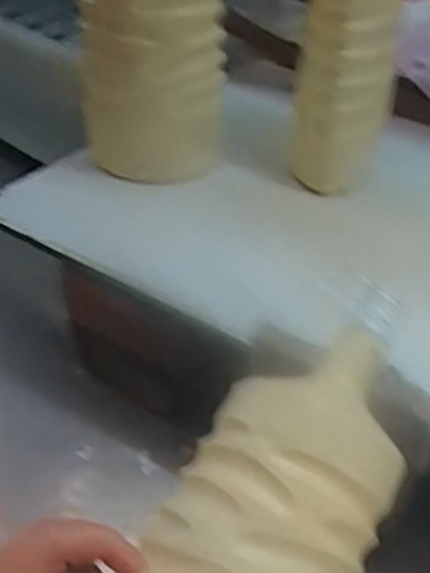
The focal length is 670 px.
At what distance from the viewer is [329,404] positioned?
34.4 centimetres

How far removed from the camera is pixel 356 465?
1.095ft

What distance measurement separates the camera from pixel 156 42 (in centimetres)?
51.5

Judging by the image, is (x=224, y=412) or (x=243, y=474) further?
(x=224, y=412)

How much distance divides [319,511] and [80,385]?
0.969 ft

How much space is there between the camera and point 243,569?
29.2cm

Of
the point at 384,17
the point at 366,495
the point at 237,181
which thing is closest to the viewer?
the point at 366,495

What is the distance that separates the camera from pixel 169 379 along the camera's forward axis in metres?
0.494

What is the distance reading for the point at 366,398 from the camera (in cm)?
34.8

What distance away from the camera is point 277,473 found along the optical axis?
0.309m

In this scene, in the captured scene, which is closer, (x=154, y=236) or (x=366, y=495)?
(x=366, y=495)

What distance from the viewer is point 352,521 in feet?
1.034

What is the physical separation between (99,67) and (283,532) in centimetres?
38.1

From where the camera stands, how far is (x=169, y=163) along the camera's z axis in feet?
2.009

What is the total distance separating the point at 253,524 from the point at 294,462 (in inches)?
1.40

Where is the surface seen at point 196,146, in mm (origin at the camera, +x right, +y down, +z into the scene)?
(-14, -118, 605)

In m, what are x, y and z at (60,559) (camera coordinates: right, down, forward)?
(-0.070, 0.124, 0.295)

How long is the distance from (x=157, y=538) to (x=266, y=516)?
5.5 cm

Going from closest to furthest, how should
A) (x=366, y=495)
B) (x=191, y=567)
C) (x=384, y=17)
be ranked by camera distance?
(x=191, y=567), (x=366, y=495), (x=384, y=17)

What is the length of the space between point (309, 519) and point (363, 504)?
34 millimetres

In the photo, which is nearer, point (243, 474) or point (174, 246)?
point (243, 474)

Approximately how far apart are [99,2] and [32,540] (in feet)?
1.192

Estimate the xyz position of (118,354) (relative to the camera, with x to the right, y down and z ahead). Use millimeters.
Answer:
(-72, 53, 509)
